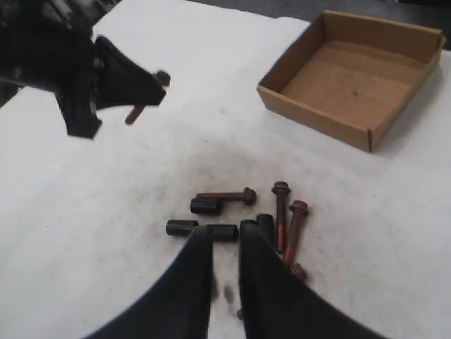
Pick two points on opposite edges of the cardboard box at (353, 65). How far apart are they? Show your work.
Real size ≈ 15.9 cm
Edges: (310, 126), (386, 20)
Size in pixels = √((386 - 310)² + (126 - 20)²) = 130 px
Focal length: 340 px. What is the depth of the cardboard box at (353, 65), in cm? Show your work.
Distance from the camera = focal length × real size / size in pixels = 340 × 15.9 / 130 = 41.6 cm
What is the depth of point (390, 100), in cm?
40.0
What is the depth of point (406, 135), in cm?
37.1
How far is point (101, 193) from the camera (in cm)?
47.4
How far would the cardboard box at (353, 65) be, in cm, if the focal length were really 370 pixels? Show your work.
Distance from the camera = focal length × real size / size in pixels = 370 × 15.9 / 130 = 45.3 cm
